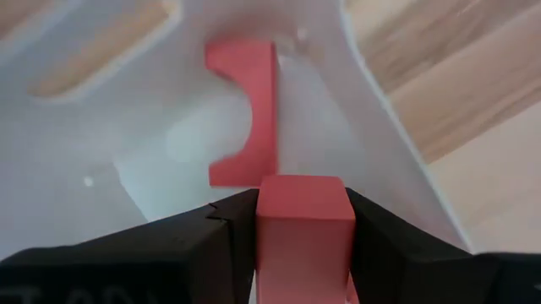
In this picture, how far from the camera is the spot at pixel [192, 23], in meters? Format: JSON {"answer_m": 0.151}
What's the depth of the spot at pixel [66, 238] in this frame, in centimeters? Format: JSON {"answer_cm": 16.6}
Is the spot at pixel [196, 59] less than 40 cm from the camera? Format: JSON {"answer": true}
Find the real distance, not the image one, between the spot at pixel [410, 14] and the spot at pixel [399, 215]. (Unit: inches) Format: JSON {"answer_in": 4.4}
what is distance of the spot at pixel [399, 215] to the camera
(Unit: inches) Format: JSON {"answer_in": 6.3}
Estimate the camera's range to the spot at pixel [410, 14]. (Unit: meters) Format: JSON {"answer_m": 0.147}
